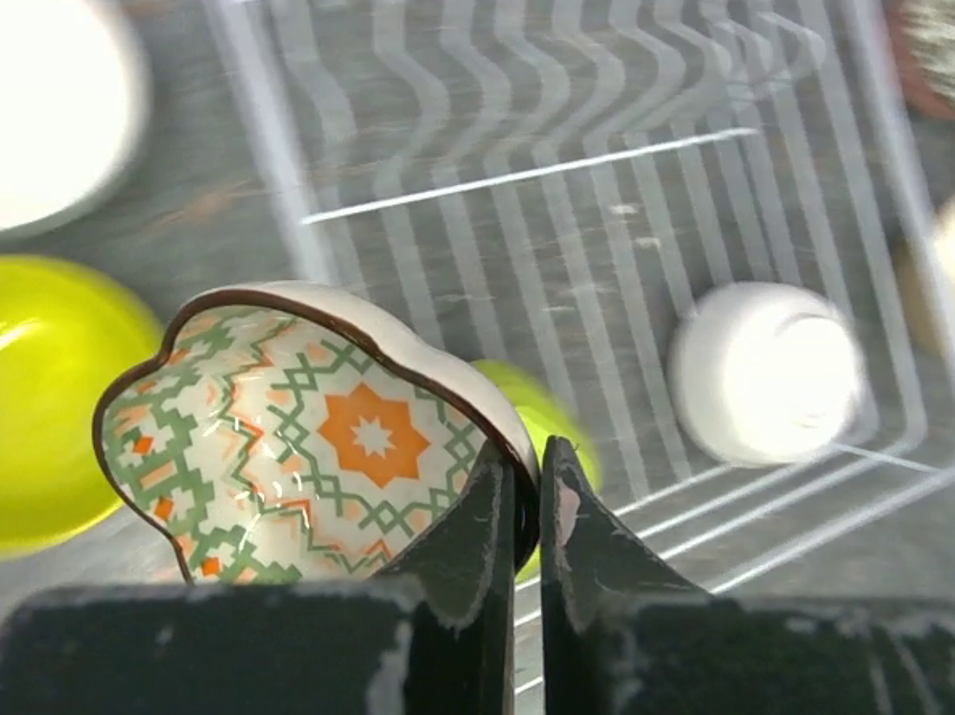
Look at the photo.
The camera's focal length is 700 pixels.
> Where would you grab the patterned bowl @ (x=293, y=433), its left or right side, to pull it out toward the nearest side edge of the image?
left
> If this photo were printed as a transparency, would the white bowl @ (x=767, y=364) appear on the left or right when viewed face-down?
left
> If one arm comes in from the left edge of the photo and another from the right, which arm is nearer to the white bowl @ (x=767, y=364), right or left?
right
> Imagine wiping the image blank with a sideways stroke beginning at the right border. Does the patterned bowl @ (x=293, y=433) vanish ahead of the centre point?
no
